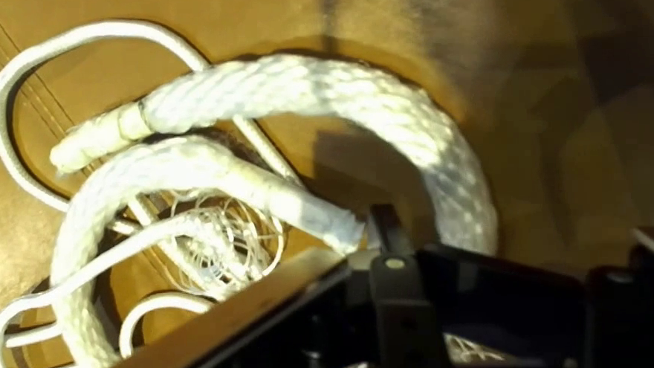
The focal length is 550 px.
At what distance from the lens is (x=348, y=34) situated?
182mm

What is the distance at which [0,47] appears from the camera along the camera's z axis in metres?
0.226

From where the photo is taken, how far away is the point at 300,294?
11.4 centimetres

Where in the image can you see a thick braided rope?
(305,88)

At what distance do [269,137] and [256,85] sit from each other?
0.084 feet

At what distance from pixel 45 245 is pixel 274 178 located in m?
0.132

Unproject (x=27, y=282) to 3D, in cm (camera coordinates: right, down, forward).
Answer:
(-15.0, 5.0, 26.7)

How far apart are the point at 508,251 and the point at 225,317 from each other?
121 millimetres

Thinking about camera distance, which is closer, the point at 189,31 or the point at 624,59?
the point at 624,59

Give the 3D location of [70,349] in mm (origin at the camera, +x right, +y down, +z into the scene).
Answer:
(-120, 77, 249)

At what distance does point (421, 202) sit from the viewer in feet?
0.651

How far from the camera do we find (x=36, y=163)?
0.797ft

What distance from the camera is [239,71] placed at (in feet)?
0.621

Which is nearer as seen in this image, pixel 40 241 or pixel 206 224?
pixel 206 224

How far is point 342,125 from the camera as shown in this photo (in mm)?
195

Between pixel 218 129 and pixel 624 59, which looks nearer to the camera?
pixel 624 59

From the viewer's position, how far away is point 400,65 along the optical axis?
0.592 feet

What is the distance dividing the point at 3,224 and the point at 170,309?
0.306 ft
